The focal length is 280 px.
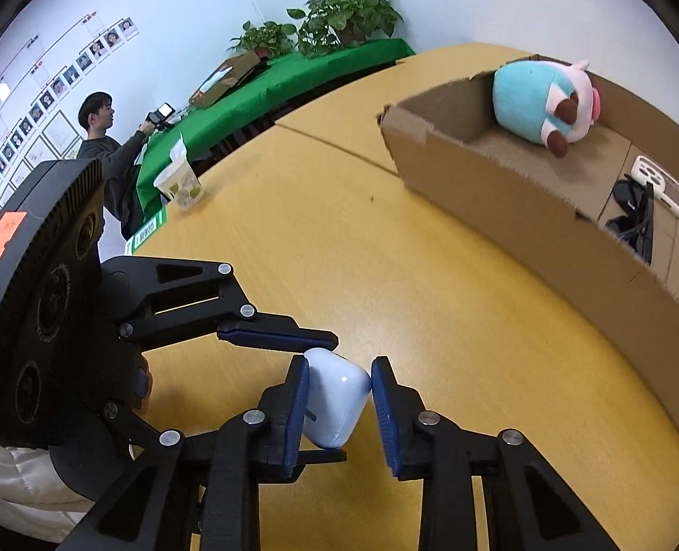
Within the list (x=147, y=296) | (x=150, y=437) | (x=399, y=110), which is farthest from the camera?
(x=399, y=110)

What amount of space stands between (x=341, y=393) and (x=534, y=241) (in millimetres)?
147

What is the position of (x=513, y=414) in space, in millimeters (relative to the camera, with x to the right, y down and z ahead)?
(103, 80, 128)

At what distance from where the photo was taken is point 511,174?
12.6 cm

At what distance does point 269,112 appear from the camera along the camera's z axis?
0.851 metres

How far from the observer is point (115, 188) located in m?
1.045

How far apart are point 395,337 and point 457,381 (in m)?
0.052

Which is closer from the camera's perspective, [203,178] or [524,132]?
[524,132]

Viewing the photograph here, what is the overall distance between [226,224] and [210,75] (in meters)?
1.424

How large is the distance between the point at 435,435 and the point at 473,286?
0.462 feet

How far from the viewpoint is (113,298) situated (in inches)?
4.07

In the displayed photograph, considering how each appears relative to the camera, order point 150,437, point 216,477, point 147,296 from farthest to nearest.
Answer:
point 147,296 > point 150,437 > point 216,477

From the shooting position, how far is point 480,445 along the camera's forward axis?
0.214 feet

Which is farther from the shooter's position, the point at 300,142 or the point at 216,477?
the point at 300,142

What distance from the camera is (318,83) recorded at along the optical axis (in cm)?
86.4

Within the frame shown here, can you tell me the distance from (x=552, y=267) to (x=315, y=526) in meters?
0.223

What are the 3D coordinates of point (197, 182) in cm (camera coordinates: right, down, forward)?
(-23.3, -15.6, 40.5)

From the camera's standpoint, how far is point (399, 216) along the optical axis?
0.809ft

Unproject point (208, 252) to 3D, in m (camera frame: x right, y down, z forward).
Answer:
(-0.159, -0.030, 0.316)

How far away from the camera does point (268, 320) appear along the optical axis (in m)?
0.132

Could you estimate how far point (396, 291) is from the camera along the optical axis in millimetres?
204

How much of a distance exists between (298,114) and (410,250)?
0.426m

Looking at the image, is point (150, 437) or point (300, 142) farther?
point (300, 142)
